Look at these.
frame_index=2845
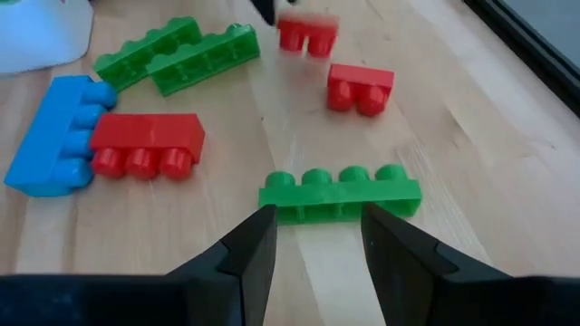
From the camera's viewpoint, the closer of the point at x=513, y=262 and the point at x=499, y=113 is the point at x=513, y=262.
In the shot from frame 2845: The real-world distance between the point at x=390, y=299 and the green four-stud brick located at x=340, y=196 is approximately 15 centimeters.
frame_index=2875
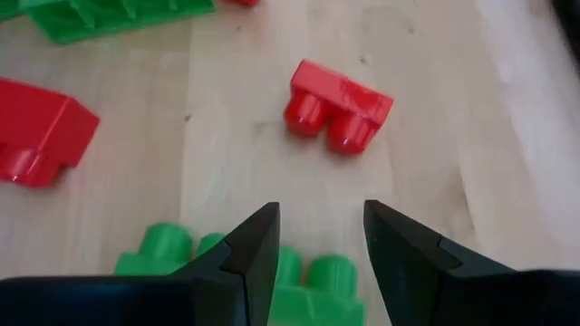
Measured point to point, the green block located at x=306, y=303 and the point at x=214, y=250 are 9 centimeters apart.
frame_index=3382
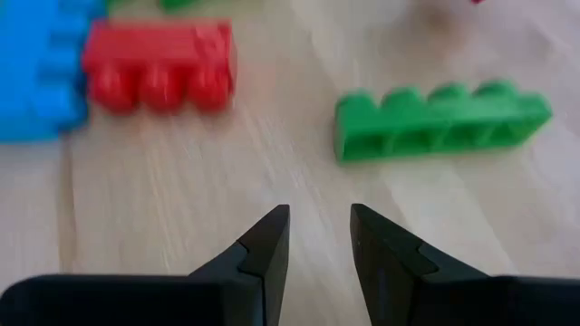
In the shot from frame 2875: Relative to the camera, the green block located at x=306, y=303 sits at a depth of 14 centimeters.
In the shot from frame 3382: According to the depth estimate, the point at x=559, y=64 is 23 centimeters from the camera.
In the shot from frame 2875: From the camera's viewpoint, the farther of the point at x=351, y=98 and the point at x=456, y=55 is the point at x=456, y=55.
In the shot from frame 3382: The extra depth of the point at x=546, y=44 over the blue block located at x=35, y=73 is 5 centimeters.
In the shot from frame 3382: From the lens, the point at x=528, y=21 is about 25 centimeters away.
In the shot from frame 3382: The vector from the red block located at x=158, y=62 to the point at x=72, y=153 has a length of 8 centimeters.
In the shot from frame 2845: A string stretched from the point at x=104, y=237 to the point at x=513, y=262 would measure 34 centimeters.
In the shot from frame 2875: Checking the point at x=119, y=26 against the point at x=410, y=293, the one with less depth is the point at x=410, y=293.
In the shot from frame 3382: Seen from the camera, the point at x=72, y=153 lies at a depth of 19 centimeters.
